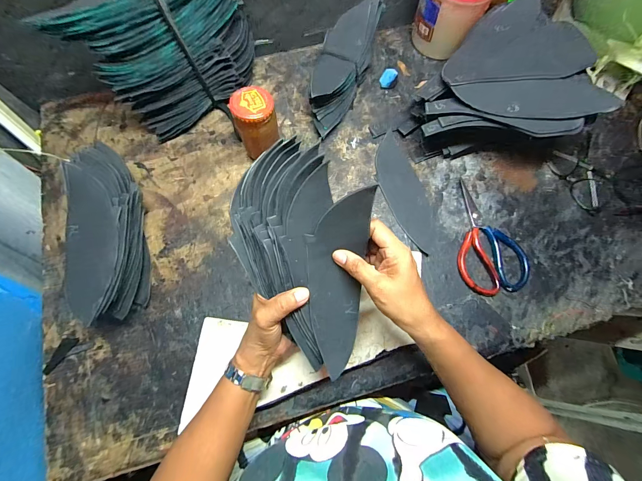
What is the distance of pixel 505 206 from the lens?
19.31 inches

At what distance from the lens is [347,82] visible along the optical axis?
0.494m

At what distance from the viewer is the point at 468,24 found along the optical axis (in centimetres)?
50.1

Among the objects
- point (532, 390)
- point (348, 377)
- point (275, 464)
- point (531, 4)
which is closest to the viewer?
point (275, 464)

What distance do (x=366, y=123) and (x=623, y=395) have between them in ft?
4.509

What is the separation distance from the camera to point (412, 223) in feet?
1.566

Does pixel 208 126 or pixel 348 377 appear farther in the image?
pixel 208 126

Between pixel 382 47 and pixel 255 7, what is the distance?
250mm

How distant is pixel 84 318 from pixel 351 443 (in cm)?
33.8

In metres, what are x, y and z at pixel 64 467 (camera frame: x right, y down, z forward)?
(-0.325, 0.289, 0.373)

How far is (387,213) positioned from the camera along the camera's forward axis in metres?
0.481

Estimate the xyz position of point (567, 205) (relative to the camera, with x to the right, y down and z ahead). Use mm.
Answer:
(412, -59, 491)

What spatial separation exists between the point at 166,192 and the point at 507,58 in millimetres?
571

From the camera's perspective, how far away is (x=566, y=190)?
1.627ft

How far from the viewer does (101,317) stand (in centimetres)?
43.0

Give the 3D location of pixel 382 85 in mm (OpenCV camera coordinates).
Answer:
(114, -291, 549)

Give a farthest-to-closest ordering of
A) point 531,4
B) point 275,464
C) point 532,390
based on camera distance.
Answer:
point 532,390
point 531,4
point 275,464

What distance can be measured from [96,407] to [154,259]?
0.210 meters

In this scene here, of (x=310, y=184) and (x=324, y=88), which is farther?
(x=324, y=88)

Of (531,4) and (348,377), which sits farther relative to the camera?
(531,4)

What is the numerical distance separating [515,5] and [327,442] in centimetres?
66.4

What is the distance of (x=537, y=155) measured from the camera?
1.694ft

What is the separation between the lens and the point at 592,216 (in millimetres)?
484
